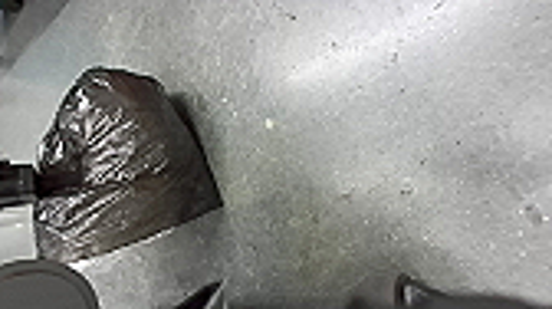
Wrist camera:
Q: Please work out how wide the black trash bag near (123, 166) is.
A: approx. 24.4 centimeters
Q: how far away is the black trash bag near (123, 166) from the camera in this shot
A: approx. 45.2 centimeters
